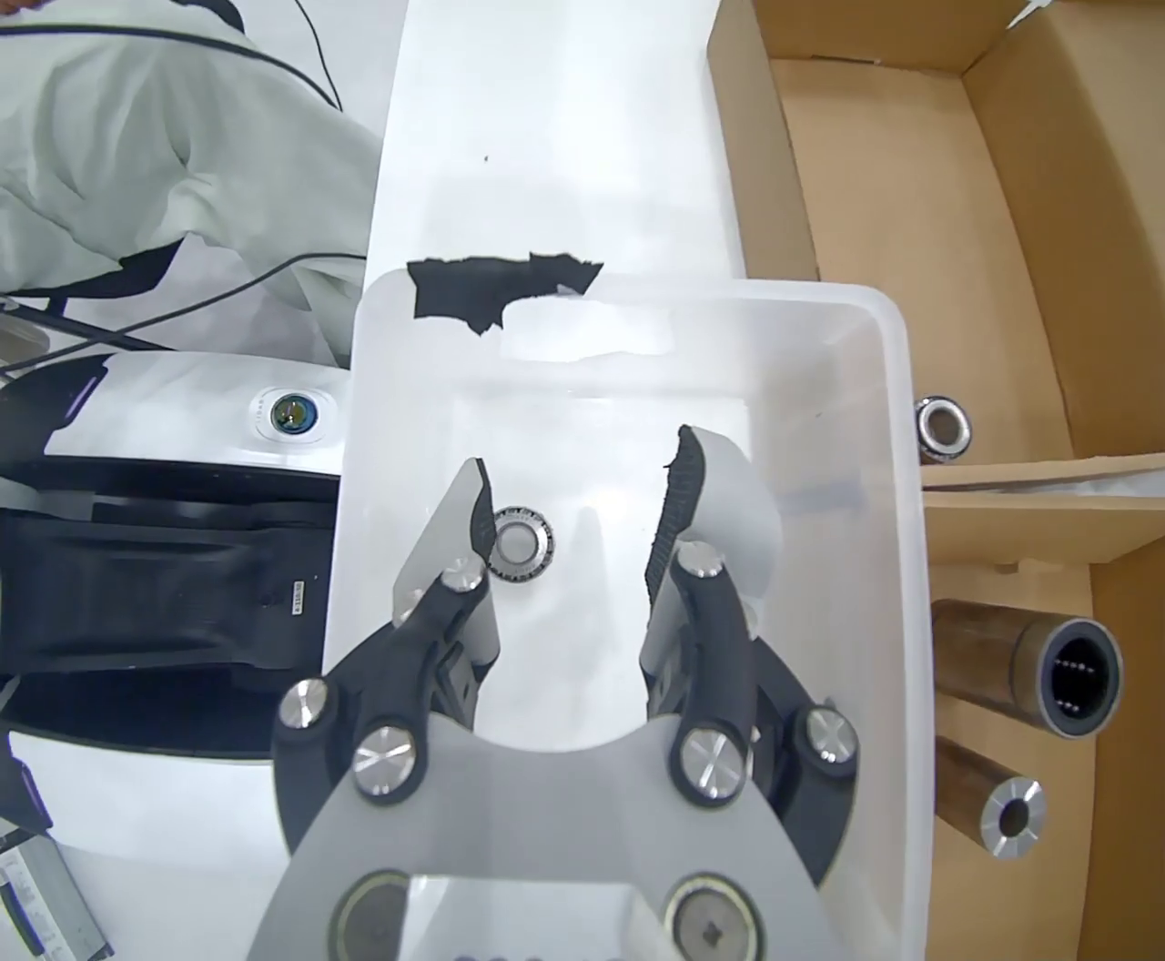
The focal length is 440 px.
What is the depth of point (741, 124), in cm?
24.2
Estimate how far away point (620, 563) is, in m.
0.231
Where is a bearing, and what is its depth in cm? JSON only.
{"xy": [519, 543], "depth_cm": 22.1}
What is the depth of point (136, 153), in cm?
31.3
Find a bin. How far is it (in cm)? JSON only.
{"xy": [896, 363], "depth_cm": 15.0}
